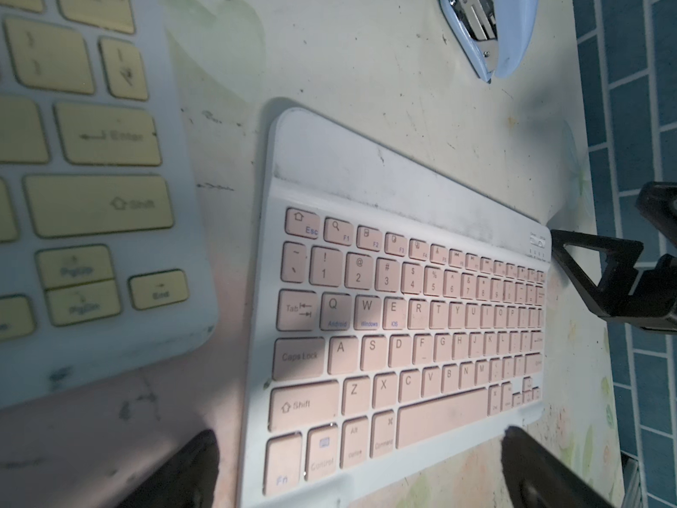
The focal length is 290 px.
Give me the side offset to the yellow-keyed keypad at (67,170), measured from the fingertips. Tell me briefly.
Probably 0.076 m to the left.

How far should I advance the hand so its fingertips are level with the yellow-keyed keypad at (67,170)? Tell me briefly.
The yellow-keyed keypad at (67,170) is 0.015 m ahead.

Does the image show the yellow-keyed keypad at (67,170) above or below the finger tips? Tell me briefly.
In the image, the yellow-keyed keypad at (67,170) is above the finger tips.

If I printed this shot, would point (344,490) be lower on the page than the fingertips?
Yes.

